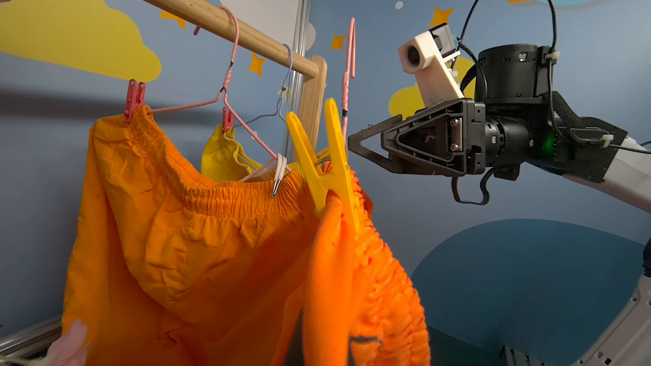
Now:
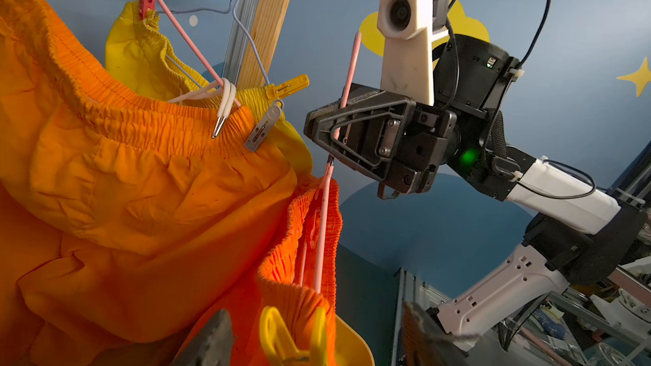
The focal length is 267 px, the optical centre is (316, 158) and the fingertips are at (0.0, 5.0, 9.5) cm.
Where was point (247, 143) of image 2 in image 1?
[299, 199]
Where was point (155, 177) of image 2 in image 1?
[231, 240]
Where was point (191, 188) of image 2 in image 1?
[258, 244]
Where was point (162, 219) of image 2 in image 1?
[236, 279]
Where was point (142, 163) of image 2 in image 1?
[222, 228]
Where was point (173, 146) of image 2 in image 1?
[244, 212]
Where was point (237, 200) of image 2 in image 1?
[294, 251]
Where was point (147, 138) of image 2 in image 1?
[225, 208]
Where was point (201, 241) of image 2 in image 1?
[267, 301]
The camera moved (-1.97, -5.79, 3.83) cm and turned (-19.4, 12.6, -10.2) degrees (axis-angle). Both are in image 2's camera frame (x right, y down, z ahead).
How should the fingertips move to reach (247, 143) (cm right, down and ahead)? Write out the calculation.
Match in image 1: (299, 199)
Lens distortion: small, but non-square pixels can throw off triangulation
Estimated depth ≈ 26.2 cm
Right of the camera = (x - centre x) · depth / focal length = (247 - 316) · 26.2 / 267 = -6.8 cm
Down from the camera = (y - centre y) · depth / focal length = (143 - 158) · 26.2 / 267 = -1.5 cm
Offset = (right, down, depth) - fingertips = (-6.8, -1.5, 26.2) - (0.0, 5.0, 9.5) = (-6.8, -6.5, 16.7) cm
Between the fingers? no
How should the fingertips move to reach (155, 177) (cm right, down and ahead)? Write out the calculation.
Match in image 1: (231, 240)
Lens distortion: small, but non-square pixels can throw off triangulation
Estimated depth ≈ 26.6 cm
Right of the camera ≈ -16.0 cm
Down from the camera ≈ 1.7 cm
Offset = (right, down, depth) - fingertips = (-16.0, 1.7, 26.6) - (0.0, 5.0, 9.5) = (-16.0, -3.3, 17.1) cm
Between the fingers? no
